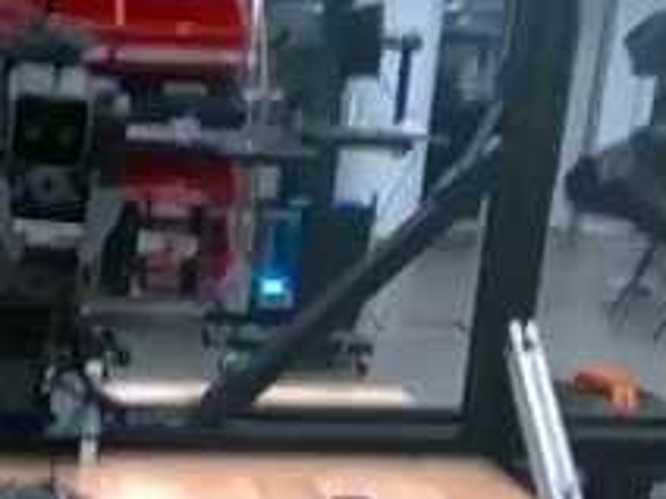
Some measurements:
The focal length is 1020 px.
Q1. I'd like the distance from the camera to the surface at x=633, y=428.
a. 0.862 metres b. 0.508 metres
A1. a. 0.862 metres

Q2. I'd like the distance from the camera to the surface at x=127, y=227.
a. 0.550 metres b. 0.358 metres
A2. a. 0.550 metres

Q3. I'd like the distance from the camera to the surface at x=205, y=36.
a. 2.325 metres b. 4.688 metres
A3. b. 4.688 metres

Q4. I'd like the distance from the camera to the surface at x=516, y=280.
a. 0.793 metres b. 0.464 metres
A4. a. 0.793 metres

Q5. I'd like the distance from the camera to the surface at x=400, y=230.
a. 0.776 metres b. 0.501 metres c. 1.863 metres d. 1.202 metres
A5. a. 0.776 metres

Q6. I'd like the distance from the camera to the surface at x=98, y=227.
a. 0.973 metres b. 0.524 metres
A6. b. 0.524 metres

